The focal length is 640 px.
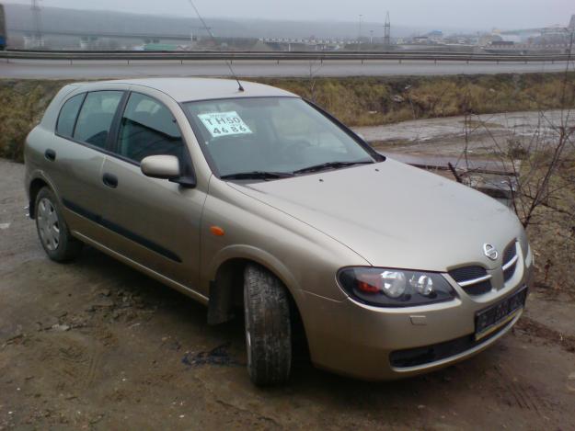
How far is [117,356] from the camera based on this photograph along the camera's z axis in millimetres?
3943

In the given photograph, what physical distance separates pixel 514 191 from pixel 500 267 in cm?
293

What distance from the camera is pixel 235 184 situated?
3748 mm

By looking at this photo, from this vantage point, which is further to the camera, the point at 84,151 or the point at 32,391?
the point at 84,151

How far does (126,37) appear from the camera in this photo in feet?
133

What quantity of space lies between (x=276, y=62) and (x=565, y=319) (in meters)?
25.0

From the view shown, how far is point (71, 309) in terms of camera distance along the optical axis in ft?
15.3

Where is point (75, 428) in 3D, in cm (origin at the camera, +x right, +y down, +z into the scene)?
(-106, 107, 319)

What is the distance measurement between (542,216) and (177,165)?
402 centimetres

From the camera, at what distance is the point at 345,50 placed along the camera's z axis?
114ft

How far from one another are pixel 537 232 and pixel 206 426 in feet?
13.3

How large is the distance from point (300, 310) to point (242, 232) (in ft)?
1.88

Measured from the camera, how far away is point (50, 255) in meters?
5.63

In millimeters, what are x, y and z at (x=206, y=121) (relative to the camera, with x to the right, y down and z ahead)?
(-529, -613, 4148)

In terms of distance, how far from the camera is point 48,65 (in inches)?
893

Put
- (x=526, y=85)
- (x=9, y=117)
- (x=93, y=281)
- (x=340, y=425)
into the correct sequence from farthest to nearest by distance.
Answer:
1. (x=526, y=85)
2. (x=9, y=117)
3. (x=93, y=281)
4. (x=340, y=425)

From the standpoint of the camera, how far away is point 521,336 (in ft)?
13.7

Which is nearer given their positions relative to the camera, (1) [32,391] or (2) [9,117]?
(1) [32,391]

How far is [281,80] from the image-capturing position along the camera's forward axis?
57.8ft

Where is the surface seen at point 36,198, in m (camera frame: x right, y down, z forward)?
(-2.26, -0.16, 5.71)

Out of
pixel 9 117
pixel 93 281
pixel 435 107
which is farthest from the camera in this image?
pixel 435 107

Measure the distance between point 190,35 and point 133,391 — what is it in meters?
4.93

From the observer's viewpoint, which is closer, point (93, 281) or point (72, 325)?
point (72, 325)
